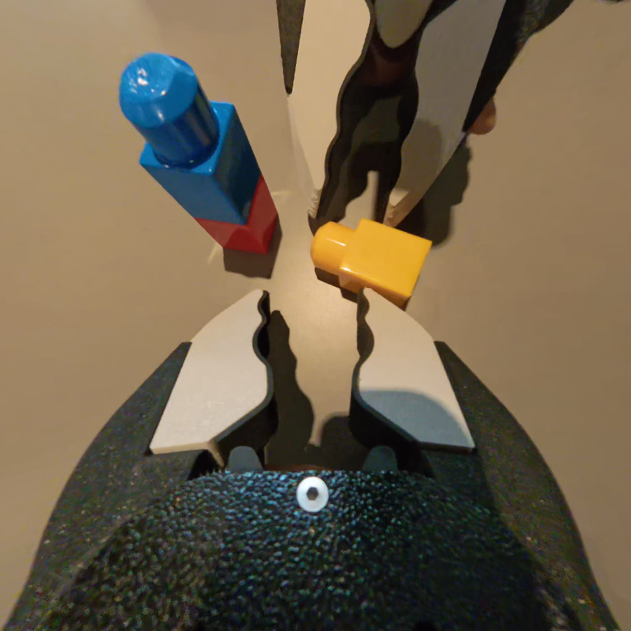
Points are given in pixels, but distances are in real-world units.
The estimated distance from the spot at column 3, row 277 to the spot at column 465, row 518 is 11.3 inches.
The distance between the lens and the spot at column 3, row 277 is 7.3 inches.
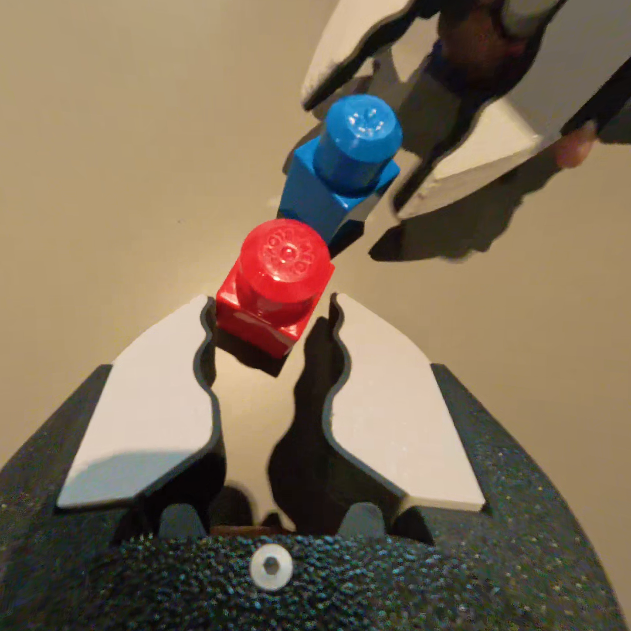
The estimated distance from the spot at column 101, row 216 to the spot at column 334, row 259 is 4.2 inches.
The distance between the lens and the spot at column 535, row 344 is 7.2 inches.
